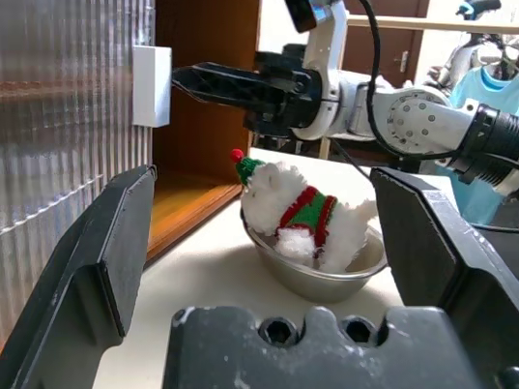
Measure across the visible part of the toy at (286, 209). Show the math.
True span: about 11.4 cm
Edges: (244, 191), (363, 244)
Apparent span = sqrt((363 - 244)^2 + (244 - 191)^2) = 130 px
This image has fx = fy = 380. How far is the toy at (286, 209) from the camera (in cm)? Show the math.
Distance from the camera = focal length * true span / apparent span = 380 * 11.4 / 130 = 33.3 cm
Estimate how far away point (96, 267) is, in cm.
6.7
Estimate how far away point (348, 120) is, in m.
0.35
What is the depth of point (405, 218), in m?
0.09
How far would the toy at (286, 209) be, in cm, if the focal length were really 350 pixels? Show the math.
Distance from the camera = focal length * true span / apparent span = 350 * 11.4 / 130 = 30.7 cm
